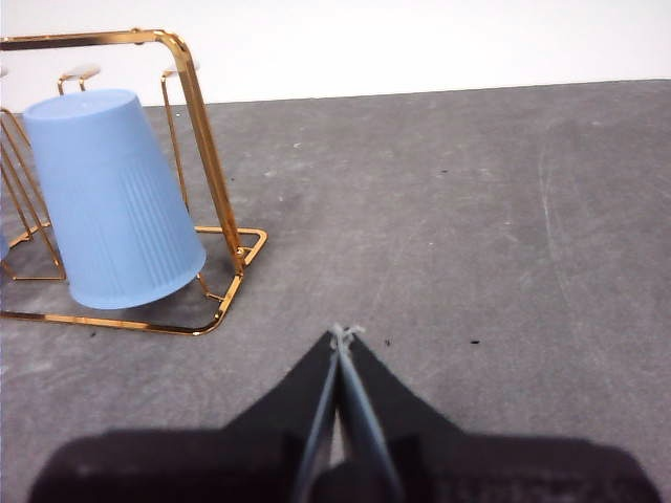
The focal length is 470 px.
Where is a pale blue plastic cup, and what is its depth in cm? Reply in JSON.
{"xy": [131, 248], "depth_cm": 26.0}
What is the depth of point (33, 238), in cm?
43.0
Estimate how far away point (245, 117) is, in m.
0.673
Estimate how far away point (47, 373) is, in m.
0.289
